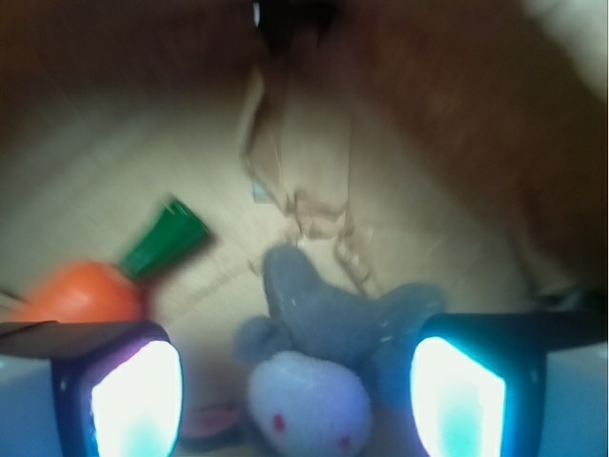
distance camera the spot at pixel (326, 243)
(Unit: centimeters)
about 11.9 centimeters
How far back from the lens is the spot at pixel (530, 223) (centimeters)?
about 10.9 centimeters
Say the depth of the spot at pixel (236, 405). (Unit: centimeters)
about 10.4 centimeters
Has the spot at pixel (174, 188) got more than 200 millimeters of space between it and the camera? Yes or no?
no
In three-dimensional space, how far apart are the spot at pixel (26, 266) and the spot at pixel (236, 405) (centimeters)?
about 9.7 centimeters
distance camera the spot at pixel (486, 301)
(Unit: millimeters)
about 114 millimeters
